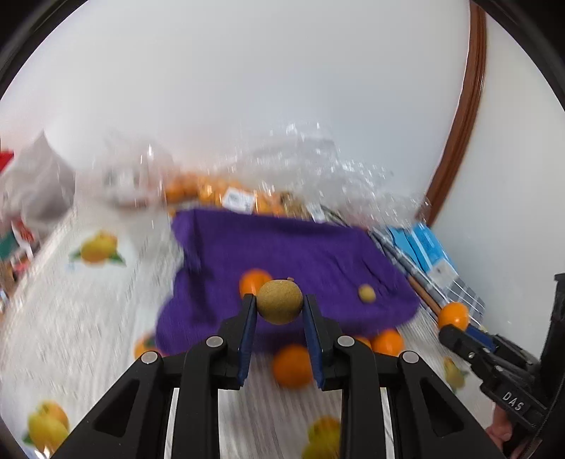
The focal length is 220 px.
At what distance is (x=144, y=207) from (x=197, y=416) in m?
0.34

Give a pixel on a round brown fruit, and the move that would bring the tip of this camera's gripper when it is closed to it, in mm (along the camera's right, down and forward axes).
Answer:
(280,301), offset (1, -6, -20)

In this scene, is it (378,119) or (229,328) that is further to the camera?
(378,119)

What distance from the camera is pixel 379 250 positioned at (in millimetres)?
378

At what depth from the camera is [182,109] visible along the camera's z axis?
0.35 meters

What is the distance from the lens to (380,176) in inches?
17.39

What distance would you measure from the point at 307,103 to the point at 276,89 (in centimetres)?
7.5

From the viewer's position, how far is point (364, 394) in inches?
1.91

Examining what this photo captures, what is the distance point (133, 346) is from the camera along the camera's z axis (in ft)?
0.49

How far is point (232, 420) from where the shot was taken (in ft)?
0.43

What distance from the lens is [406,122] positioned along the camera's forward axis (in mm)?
470

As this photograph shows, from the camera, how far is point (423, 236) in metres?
0.43

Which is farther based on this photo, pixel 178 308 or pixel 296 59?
pixel 296 59

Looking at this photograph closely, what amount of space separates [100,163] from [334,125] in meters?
0.48

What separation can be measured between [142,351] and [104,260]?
5.40 inches

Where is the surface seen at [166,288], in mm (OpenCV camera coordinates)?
(-126, 48, 218)

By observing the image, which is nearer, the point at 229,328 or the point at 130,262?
the point at 229,328

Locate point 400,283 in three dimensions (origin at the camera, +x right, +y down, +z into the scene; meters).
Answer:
(0.204, 0.064, 0.320)
